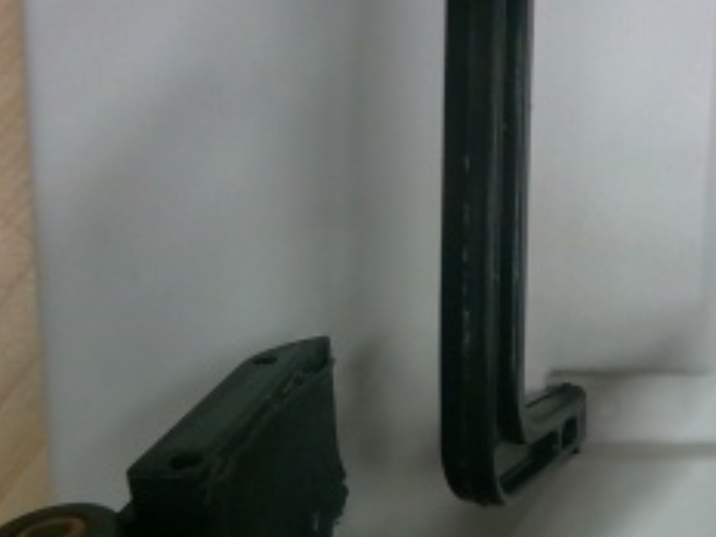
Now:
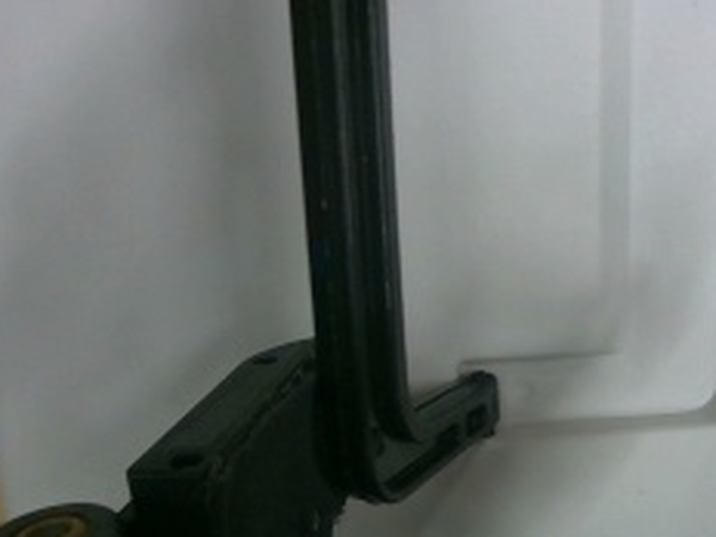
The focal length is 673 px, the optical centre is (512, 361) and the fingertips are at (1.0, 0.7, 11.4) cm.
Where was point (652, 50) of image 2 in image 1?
out of view
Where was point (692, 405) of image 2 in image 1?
out of view
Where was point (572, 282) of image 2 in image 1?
[671, 296]
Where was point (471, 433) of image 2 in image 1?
[565, 445]
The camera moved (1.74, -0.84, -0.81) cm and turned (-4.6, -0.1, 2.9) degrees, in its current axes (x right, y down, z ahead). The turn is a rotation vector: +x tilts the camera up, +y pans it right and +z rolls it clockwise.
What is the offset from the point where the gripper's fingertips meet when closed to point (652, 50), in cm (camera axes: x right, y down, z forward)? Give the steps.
In image 1: out of view, so can't triangulate
Depth ≈ 12.8 cm
Right of the camera = (x − centre x) × depth ÷ focal length = (652 − 512) × 12.8 ÷ 673 = 2.7 cm
Down from the camera = (y − centre y) × depth ÷ focal length = (50 − 361) × 12.8 ÷ 673 = -5.9 cm
From the fingertips = (right, down, depth) − fingertips = (2.7, -5.9, 12.8) − (1.0, 0.7, 11.4) = (1.7, -6.6, 1.4) cm
Between the fingers? no
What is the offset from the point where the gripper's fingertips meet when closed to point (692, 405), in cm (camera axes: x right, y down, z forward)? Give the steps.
In image 1: out of view, so can't triangulate
Depth ≈ 14.5 cm
Right of the camera = (x − centre x) × depth ÷ focal length = (692 − 512) × 14.5 ÷ 673 = 3.9 cm
Down from the camera = (y − centre y) × depth ÷ focal length = (405 − 361) × 14.5 ÷ 673 = 0.9 cm
From the fingertips = (right, down, depth) − fingertips = (3.9, 0.9, 14.5) − (1.0, 0.7, 11.4) = (2.9, 0.2, 3.1) cm
Between the fingers? no
